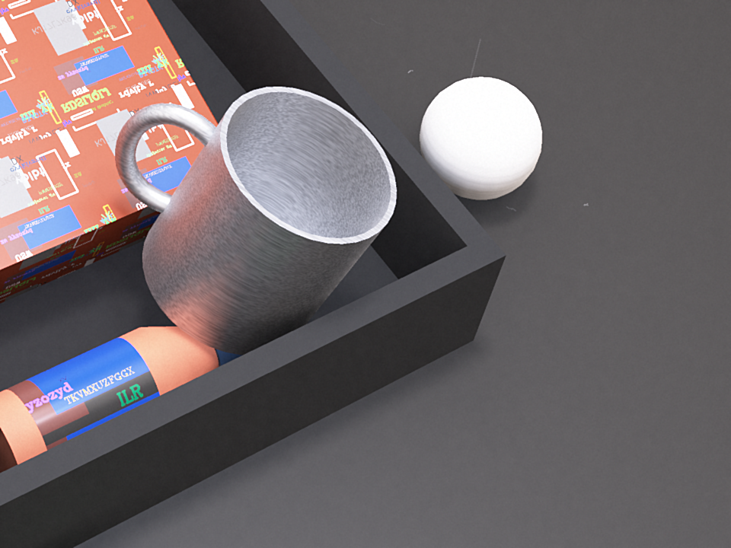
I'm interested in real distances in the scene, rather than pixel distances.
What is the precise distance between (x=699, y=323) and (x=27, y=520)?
0.388 m

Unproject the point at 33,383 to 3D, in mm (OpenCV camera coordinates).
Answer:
(-153, 51, 827)

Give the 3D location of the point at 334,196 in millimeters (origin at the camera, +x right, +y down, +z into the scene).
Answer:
(-15, -38, 877)

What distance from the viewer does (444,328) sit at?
90.4cm

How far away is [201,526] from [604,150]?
343 mm

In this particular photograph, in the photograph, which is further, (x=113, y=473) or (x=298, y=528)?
(x=298, y=528)

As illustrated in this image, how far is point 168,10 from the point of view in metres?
1.040

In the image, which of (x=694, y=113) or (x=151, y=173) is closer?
(x=151, y=173)

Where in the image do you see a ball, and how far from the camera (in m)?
(481, 138), 0.947 m

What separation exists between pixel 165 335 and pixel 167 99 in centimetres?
12.8

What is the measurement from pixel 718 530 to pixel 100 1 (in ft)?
1.343

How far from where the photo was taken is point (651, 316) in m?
0.971

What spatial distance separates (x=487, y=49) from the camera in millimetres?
1069

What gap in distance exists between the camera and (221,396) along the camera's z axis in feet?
2.646

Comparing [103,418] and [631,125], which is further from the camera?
[631,125]

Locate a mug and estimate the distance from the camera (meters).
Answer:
(237, 244), 0.807 meters

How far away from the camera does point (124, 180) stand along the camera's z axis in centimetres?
85.5

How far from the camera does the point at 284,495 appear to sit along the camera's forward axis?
2.846 ft

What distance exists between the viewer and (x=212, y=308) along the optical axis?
838 mm
